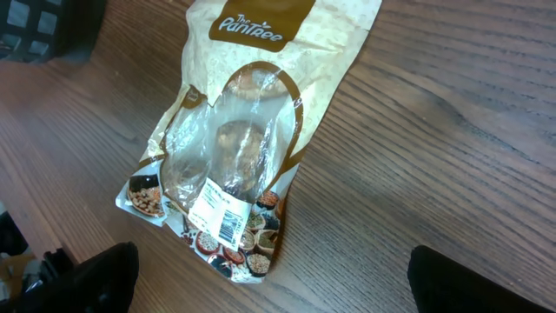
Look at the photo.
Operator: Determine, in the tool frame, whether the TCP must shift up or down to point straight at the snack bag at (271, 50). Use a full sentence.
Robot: For pointing at the snack bag at (271, 50), the required vertical shift in the gripper frame is up.
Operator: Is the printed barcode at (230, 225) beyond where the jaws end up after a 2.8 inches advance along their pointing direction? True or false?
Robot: True.
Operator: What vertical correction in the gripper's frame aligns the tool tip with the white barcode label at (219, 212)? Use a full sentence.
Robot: For the arm to point straight at the white barcode label at (219, 212), its up/down shift in the tool frame is 2.1 inches down.
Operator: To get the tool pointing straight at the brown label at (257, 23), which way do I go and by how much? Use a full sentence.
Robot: Aiming the tool tip at the brown label at (257, 23) without moving forward requires 0.6 inches left and 2.9 inches up.
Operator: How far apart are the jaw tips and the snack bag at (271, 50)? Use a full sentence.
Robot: Measured at the fingertips, my distance to the snack bag is 5.5 inches.
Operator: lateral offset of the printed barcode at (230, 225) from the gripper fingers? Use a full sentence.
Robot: Compared with the fingertips, the printed barcode at (230, 225) sits off to the side by 1.3 inches left.
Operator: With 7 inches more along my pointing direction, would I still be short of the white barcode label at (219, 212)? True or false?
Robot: False.
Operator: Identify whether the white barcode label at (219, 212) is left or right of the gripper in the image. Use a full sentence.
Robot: In this image, the white barcode label at (219, 212) sits on the gripper's left.
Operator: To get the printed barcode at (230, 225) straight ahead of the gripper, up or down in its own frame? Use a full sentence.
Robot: To aim directly at the printed barcode at (230, 225), the end effector must shift, in its own frame, down.
